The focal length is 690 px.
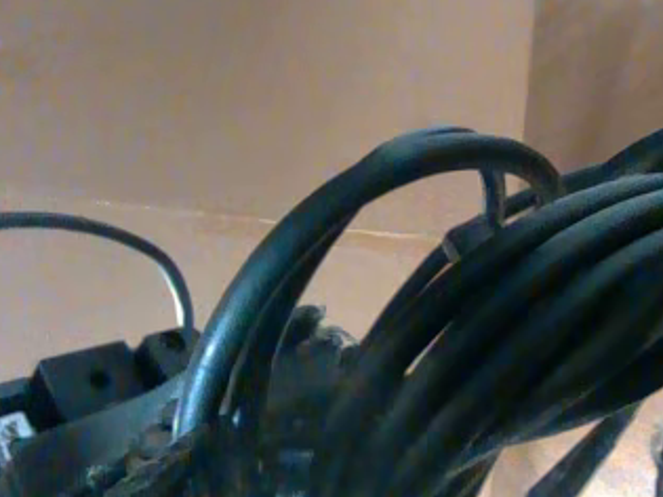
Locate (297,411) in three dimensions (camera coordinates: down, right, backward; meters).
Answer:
(0.036, -0.006, -0.156)

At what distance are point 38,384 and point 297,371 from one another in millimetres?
96

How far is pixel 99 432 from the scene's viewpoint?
0.185 meters

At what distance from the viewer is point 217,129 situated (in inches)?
37.57

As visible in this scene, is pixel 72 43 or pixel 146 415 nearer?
pixel 146 415

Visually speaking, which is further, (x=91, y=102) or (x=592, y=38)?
(x=91, y=102)

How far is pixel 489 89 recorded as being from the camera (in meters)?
0.955

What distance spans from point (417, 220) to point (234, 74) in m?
0.319

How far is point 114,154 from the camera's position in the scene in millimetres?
955

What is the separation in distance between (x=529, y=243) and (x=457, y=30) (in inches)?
36.32

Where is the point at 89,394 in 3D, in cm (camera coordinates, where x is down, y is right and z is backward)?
(4.2, -6.8, -21.6)

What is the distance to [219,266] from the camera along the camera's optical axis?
3.134 feet

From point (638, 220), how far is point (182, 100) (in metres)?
0.913

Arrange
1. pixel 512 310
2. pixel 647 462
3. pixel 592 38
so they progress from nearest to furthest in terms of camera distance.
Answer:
1. pixel 512 310
2. pixel 647 462
3. pixel 592 38

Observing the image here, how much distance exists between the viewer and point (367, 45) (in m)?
0.955

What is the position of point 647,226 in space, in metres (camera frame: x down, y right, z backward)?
(-0.003, 0.047, -0.096)

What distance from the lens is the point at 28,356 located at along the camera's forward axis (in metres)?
0.955

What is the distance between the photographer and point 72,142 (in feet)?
3.134

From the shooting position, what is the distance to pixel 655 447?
532 mm

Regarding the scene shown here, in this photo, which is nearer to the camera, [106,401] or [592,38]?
[106,401]

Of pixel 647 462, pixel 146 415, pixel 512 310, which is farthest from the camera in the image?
pixel 647 462

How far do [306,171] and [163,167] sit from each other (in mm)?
186

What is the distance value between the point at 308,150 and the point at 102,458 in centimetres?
80.0
